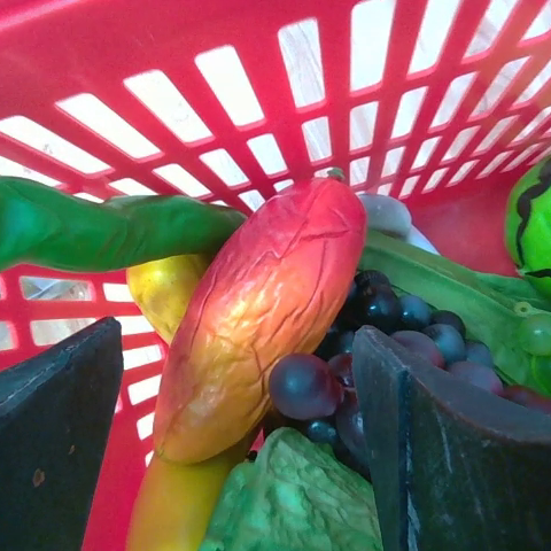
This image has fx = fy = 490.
Q: is the orange-red wrinkled fruit seen at 269,297 thinner than 3 cm across
Return a boolean.
A: false
Q: how long the orange-red wrinkled fruit seen at 269,297 is? Use cm. Digits only.
A: 10.8
Q: From where this photo was taken, how far away is the orange-red wrinkled fruit seen at 269,297? Use cm. Digits only.
A: 15.2
Q: Give me the range from the camera to the red basket. Use cm. Digits only.
A: 14.1
